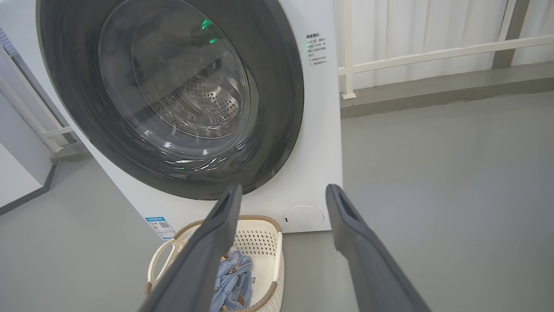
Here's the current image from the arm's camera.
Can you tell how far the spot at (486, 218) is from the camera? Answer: It's 52.4 centimetres away.
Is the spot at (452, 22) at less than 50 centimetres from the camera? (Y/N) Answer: N
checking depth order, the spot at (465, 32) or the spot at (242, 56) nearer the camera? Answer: The spot at (242, 56) is closest.
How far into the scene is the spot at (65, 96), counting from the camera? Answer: 39.7 centimetres, roughly.
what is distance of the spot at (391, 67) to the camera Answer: Estimated at 117.4 centimetres.
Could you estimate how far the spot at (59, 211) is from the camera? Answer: 103.2 centimetres or so.
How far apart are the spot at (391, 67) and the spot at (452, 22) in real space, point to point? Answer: Roughly 32.4 centimetres.
